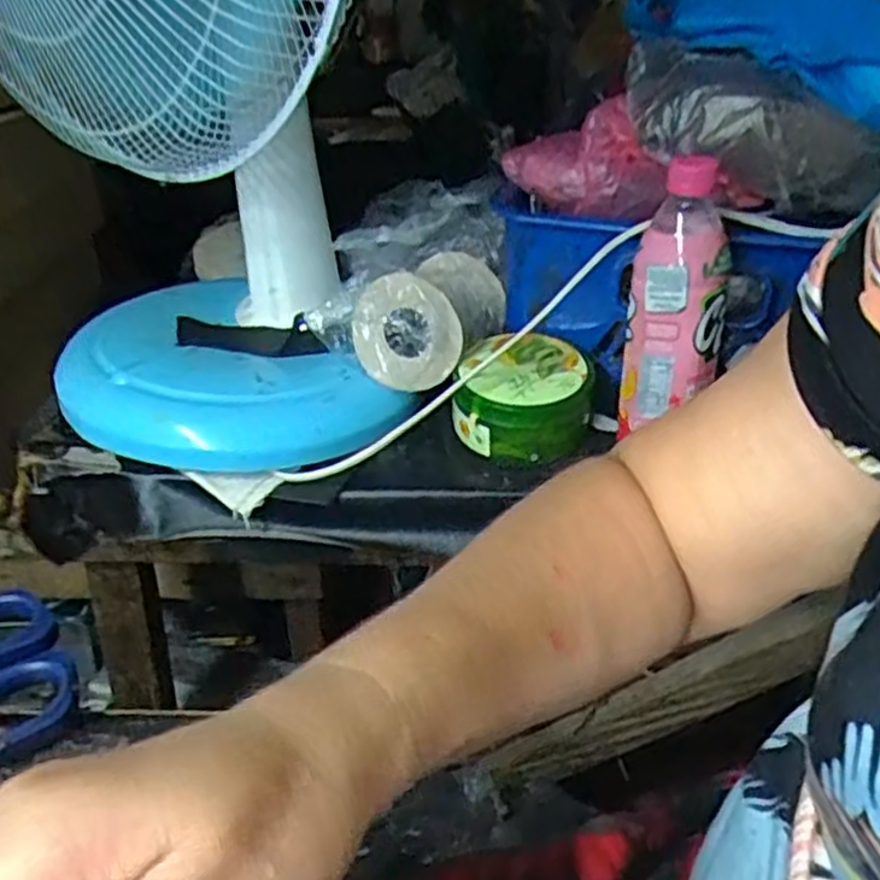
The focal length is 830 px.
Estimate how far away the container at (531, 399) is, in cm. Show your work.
Edge pixels: (452, 399), (592, 399)
Actual size ≈ 10.6 cm
Size in the image = 592 − 452 = 140 px
Depth = focal length × actual size ÷ size in the image = 830 × 10.6 ÷ 140 = 62.8 cm
